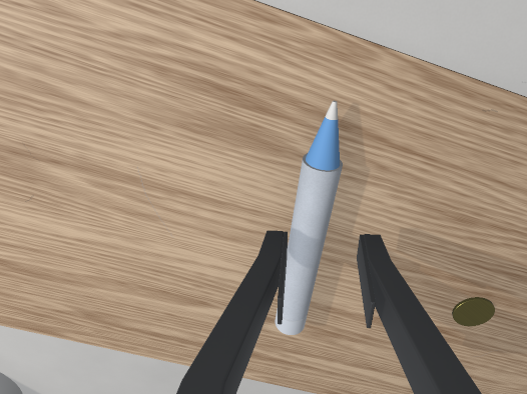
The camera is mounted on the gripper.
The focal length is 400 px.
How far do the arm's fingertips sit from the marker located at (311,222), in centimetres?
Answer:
Around 1.2 cm, I'd say.
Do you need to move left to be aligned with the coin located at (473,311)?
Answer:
no
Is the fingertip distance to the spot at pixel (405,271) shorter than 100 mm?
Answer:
yes
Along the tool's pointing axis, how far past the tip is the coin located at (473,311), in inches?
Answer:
Around 0.8 in to go.
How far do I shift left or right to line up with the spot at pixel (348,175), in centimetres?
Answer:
1.1 cm right, more or less.
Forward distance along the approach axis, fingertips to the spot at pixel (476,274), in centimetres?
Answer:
Looks like 2.2 cm.
